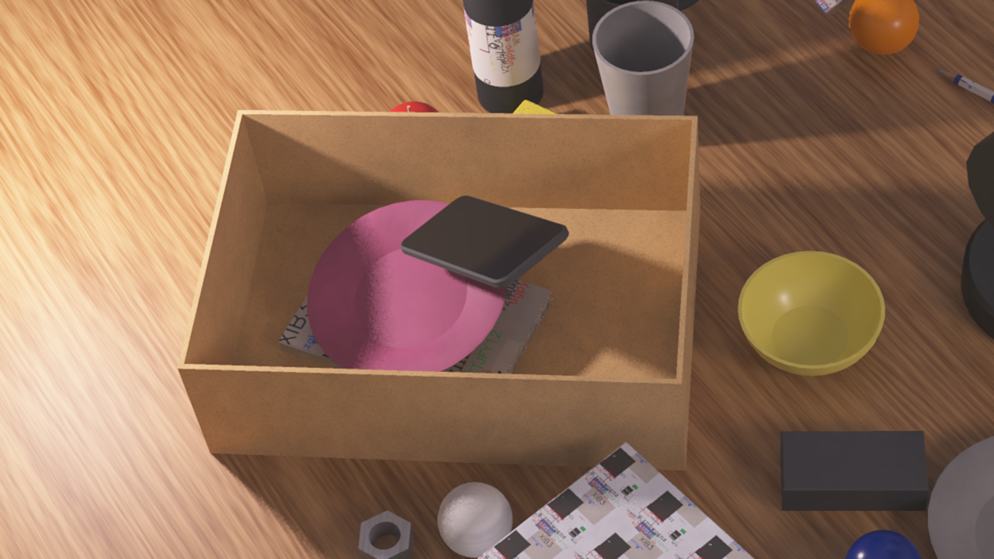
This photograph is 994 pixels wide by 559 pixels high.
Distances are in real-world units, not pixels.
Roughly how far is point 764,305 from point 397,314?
29.9 centimetres

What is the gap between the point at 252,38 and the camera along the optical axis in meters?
1.934

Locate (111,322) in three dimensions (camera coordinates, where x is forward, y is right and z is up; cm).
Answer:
(174.8, -32.6, -3.6)

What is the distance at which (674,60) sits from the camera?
1.786 m

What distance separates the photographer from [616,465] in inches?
60.82

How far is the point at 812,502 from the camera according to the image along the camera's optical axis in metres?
1.562

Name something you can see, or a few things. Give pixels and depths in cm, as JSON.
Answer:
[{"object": "ball", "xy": [474, 519], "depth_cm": 153.6}, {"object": "nut", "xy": [385, 528], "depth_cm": 158.8}]

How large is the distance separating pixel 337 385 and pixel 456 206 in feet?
0.709

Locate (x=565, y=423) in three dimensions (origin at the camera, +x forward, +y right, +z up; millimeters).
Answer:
(1569, 52, -109)

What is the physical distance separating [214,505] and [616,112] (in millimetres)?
479

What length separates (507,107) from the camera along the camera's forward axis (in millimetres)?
1834

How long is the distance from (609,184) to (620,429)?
258 mm

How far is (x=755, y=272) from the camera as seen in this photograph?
1.661m

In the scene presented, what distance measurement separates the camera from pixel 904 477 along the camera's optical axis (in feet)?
5.072

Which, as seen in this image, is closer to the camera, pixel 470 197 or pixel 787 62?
pixel 470 197

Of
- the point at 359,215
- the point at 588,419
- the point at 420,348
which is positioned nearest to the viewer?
the point at 588,419

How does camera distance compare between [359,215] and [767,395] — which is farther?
[359,215]

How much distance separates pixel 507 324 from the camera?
1688mm
